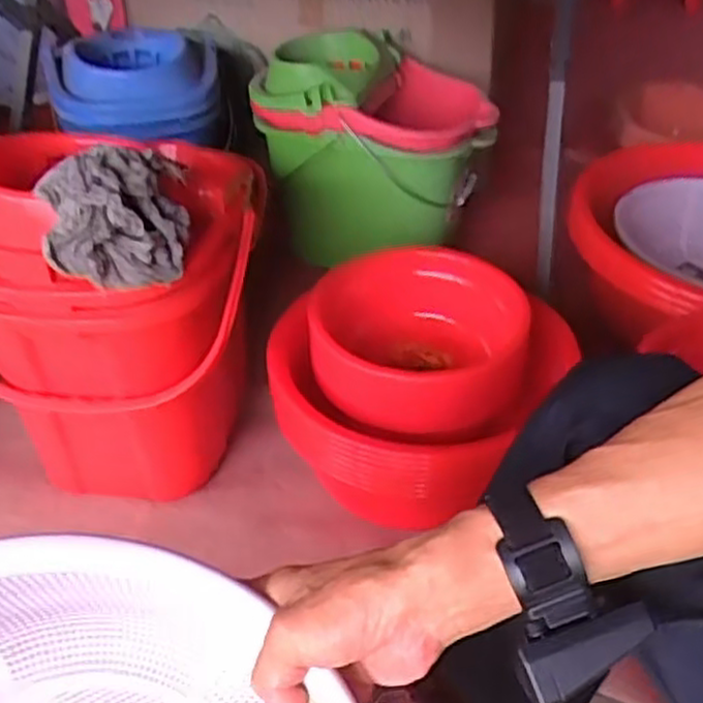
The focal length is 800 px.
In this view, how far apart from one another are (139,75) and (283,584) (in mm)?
1031

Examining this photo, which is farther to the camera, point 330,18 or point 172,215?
point 330,18

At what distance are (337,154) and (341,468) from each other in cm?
52.9

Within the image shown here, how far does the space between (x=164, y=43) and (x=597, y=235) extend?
73.8cm

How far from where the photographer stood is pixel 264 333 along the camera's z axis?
3.511 feet

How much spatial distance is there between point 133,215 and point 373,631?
0.477m

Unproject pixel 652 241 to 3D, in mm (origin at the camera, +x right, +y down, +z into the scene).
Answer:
(490, -178, 1294)

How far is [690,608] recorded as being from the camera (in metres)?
0.395

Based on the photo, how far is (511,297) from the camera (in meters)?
0.916

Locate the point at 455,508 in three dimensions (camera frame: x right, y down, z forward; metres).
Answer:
(0.107, 0.161, 0.807)

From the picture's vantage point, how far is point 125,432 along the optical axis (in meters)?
0.884

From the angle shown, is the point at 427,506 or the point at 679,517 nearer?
the point at 679,517

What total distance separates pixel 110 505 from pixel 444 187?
0.750 metres

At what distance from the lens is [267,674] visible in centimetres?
38.6

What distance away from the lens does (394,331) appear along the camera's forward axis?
3.340 feet

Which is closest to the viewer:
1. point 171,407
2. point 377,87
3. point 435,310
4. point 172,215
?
point 172,215

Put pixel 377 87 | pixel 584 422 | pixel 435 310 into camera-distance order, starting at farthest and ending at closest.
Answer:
pixel 377 87 > pixel 435 310 > pixel 584 422

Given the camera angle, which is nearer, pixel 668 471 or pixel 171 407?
pixel 668 471

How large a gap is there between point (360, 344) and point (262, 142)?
0.439 metres

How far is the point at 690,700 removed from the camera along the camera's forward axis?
0.388 metres

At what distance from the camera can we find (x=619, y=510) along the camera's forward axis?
372 millimetres

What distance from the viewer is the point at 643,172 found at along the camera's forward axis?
1297 mm

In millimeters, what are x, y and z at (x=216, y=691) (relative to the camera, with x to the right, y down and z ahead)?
(-83, 210, 486)
